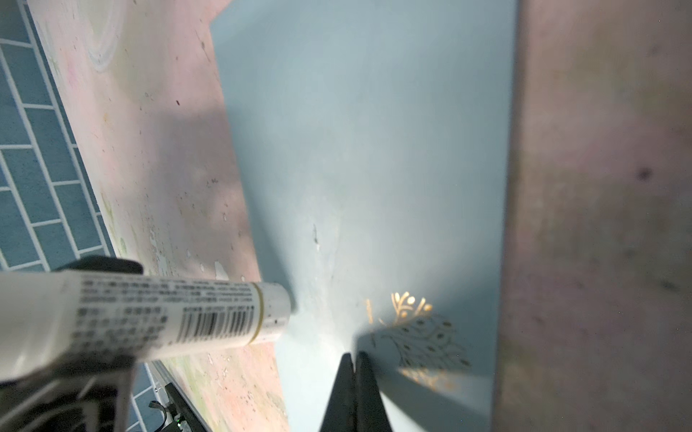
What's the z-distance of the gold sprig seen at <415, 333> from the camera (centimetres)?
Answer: 7.6 cm
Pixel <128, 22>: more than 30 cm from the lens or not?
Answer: no
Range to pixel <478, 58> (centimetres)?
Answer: 5.0 cm
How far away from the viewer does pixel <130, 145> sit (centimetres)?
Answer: 22.4 cm
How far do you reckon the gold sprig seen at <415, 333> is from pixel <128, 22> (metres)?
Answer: 0.237 m
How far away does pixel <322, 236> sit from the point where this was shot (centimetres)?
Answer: 9.1 cm
